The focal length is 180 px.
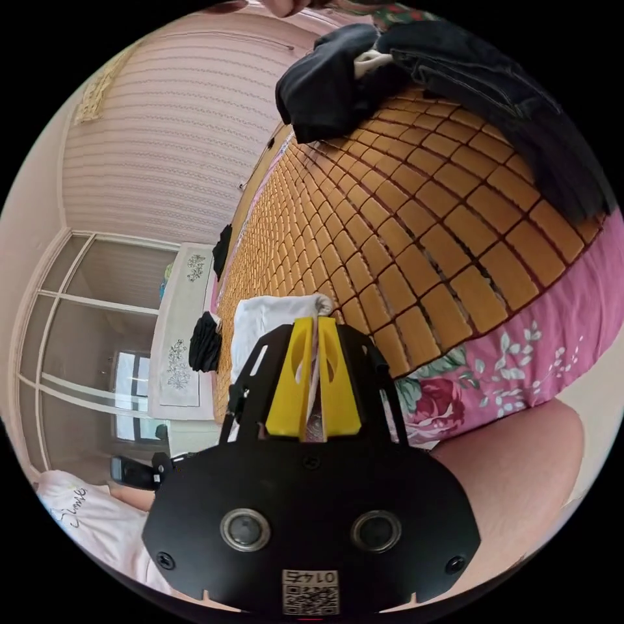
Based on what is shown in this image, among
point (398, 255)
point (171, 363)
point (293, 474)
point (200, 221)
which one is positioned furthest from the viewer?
point (200, 221)

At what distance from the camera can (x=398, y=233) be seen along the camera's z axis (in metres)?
0.133

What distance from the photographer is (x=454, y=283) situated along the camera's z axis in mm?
95

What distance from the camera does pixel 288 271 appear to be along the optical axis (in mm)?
293

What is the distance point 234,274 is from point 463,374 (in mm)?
874

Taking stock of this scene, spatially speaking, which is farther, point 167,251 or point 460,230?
point 167,251

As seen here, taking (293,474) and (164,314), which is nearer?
(293,474)

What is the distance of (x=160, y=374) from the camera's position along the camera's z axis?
107.4 centimetres

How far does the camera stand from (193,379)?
3.928ft

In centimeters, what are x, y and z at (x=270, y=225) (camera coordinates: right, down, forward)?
(-10.9, -23.3, 42.2)

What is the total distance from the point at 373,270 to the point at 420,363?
88 mm

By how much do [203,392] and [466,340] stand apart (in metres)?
1.557

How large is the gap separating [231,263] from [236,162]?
1.043 metres

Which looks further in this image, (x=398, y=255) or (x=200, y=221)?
(x=200, y=221)

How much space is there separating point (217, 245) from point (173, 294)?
622 mm

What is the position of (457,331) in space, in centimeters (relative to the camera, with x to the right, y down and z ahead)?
(9.0, 0.9, 9.2)

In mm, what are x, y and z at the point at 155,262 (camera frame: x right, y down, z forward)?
(-1921, -671, 1647)

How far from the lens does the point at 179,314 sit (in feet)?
4.450

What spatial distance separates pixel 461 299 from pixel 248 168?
183.6 centimetres

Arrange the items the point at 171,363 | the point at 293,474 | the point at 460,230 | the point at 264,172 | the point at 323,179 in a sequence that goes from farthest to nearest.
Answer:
the point at 171,363
the point at 264,172
the point at 323,179
the point at 460,230
the point at 293,474

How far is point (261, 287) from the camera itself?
40.0cm

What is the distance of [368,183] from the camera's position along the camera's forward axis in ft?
0.539

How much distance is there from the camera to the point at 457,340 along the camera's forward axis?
9.1cm
